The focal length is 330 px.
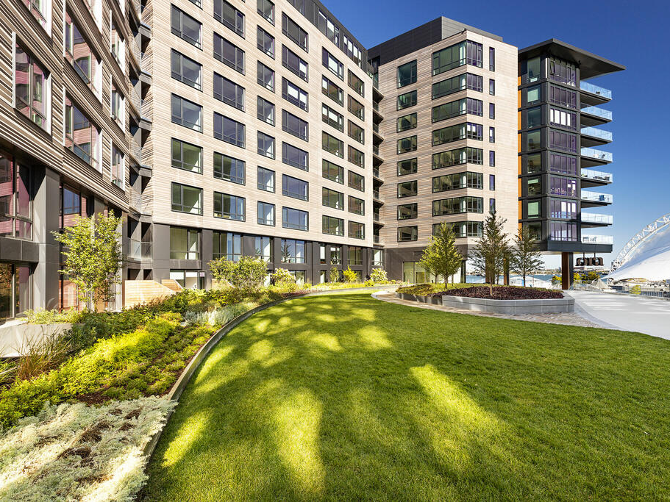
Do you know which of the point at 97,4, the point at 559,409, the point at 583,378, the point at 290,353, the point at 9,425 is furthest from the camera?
the point at 97,4

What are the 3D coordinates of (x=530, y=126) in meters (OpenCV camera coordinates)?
(24.87, -15.96, 42.71)

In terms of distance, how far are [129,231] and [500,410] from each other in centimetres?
2373

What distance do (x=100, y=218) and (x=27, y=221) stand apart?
81.7 inches

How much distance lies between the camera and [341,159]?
38658 mm

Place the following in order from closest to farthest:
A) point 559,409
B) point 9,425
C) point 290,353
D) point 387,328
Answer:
point 9,425 → point 559,409 → point 290,353 → point 387,328

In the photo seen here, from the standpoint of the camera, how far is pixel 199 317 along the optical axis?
1158 cm

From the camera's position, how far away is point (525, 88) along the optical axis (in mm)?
43097

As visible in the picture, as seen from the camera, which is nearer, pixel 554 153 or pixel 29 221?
pixel 29 221

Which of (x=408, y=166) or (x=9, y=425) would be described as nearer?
(x=9, y=425)

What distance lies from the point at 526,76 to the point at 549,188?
15001 millimetres

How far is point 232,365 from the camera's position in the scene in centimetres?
729

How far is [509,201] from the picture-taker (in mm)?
40481

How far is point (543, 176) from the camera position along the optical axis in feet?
136

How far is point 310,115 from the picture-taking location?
3451 centimetres

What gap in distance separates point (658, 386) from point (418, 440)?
474cm

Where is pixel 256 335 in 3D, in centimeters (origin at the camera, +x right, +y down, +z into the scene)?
(-238, 254, 969)

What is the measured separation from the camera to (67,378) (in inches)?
213

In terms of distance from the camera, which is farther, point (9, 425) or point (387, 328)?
point (387, 328)

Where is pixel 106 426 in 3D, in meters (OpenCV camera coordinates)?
(-3.19, 2.45, 4.40)

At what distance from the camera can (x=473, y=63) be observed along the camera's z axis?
39759 mm

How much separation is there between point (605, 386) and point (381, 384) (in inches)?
154

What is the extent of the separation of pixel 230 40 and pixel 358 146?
1918 cm
